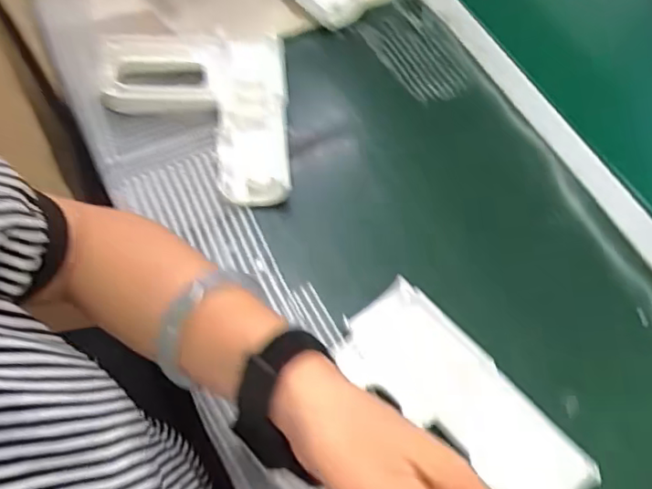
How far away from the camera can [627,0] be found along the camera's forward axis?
3.756 ft

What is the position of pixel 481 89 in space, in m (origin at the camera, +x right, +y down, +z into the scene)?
(0.164, -0.163, 0.631)

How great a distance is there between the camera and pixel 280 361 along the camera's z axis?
289 millimetres

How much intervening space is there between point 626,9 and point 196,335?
3.878 feet

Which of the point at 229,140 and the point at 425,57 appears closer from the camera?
the point at 229,140

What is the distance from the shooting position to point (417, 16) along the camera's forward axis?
0.703 metres

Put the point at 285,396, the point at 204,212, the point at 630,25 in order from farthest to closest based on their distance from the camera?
the point at 630,25
the point at 204,212
the point at 285,396

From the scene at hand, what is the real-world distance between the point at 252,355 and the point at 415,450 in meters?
0.091

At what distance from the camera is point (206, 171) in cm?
58.4

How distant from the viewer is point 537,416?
457mm

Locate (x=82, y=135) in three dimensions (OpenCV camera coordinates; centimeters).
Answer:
(-24.0, -10.8, 59.0)

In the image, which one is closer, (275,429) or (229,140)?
(275,429)

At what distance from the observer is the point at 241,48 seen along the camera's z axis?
0.652m

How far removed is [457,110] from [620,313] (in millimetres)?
255

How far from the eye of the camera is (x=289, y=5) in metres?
0.706

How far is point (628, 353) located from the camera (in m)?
0.519

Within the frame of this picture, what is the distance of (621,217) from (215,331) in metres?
0.436

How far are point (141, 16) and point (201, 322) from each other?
503mm

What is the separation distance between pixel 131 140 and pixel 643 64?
1123 mm

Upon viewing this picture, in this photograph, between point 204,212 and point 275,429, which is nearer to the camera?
point 275,429

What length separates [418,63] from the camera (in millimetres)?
671

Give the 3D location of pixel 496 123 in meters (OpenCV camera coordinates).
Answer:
(0.172, -0.122, 0.608)

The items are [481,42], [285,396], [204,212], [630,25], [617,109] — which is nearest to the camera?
[285,396]
